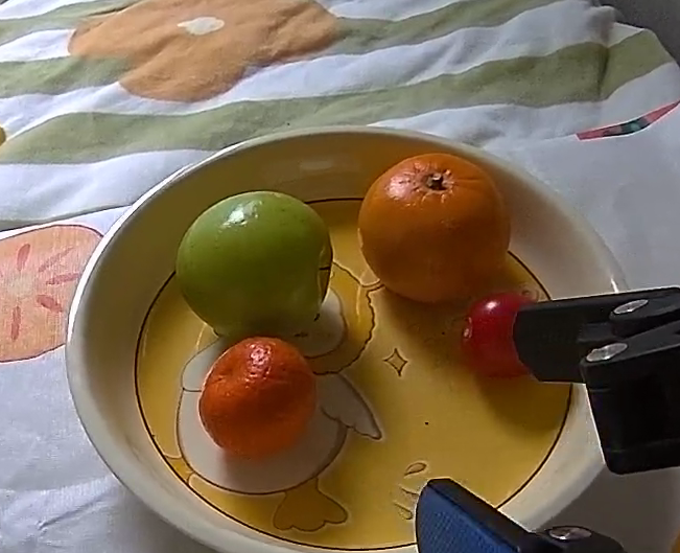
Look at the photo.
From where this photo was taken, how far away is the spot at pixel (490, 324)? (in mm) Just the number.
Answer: 269
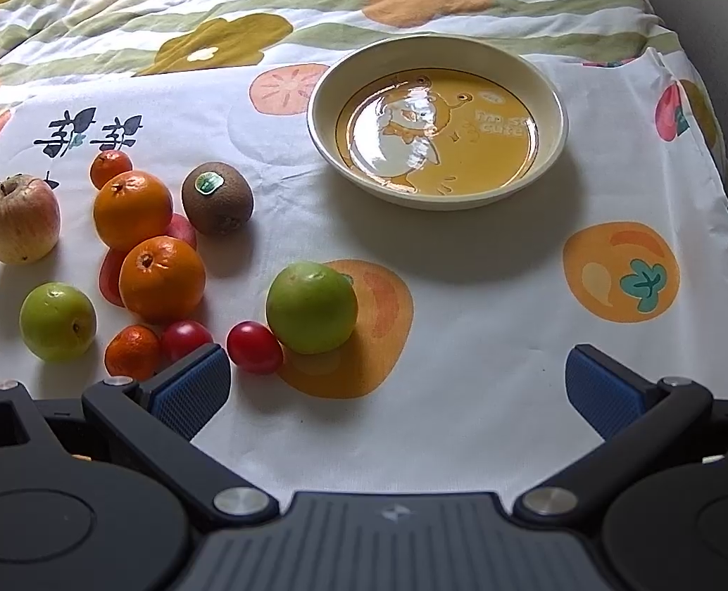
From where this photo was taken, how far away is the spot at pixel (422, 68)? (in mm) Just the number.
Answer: 441
